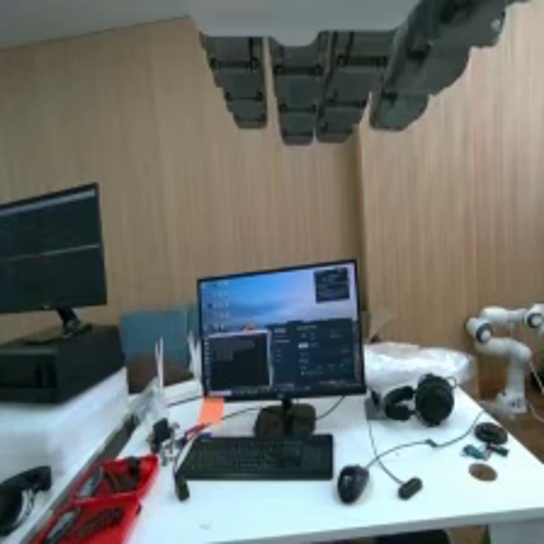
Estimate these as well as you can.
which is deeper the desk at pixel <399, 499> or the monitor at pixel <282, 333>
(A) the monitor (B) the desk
(A)
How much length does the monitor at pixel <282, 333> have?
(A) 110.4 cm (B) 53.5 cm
(B)
